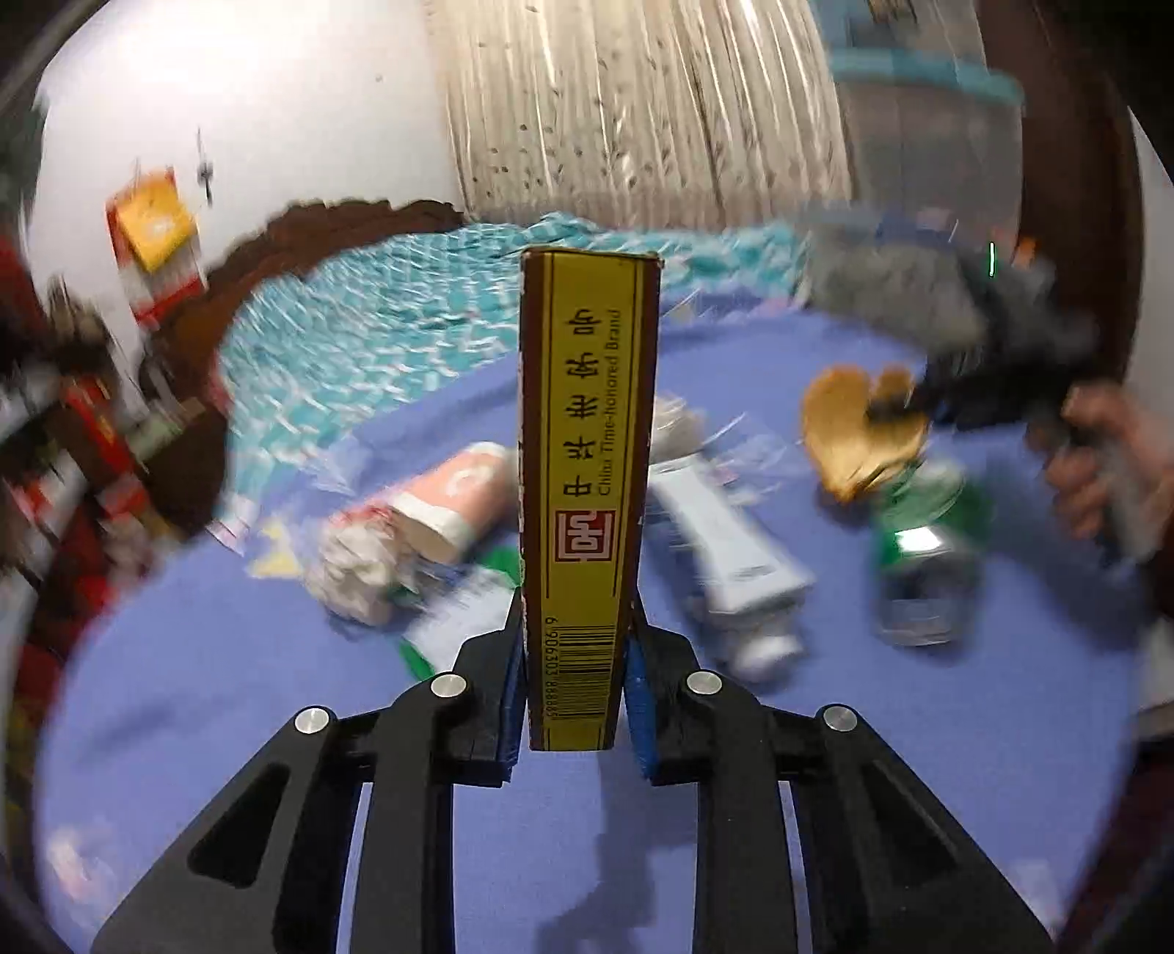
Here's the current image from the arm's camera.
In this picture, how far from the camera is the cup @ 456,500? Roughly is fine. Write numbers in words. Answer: Eleven inches
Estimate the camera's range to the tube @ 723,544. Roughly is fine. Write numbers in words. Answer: Eight inches
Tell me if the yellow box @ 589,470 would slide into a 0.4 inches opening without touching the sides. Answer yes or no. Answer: No
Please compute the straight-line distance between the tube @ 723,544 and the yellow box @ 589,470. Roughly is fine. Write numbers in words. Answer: Five inches
